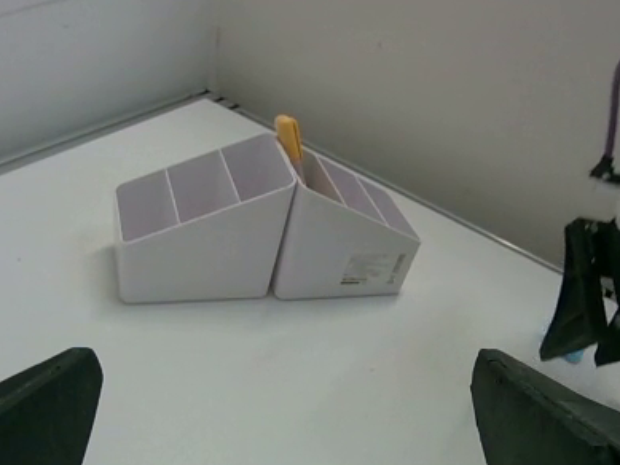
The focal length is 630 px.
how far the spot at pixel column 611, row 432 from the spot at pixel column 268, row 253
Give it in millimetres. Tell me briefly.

The distance is about 496 millimeters.

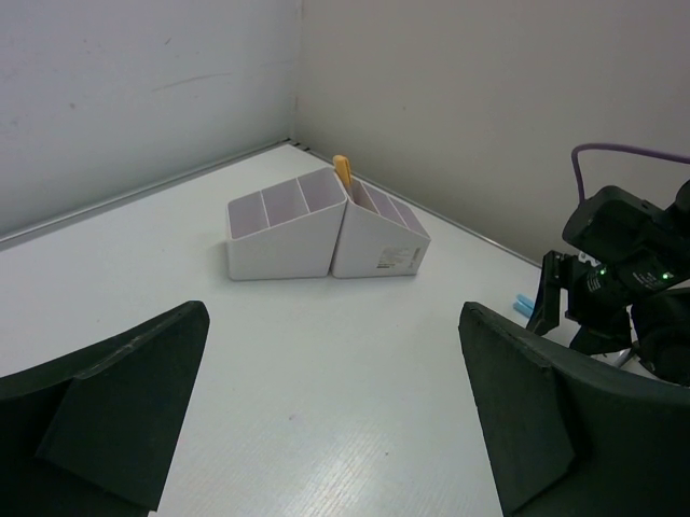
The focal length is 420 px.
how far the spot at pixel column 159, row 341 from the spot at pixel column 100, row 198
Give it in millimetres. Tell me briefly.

The distance is about 692 millimeters.

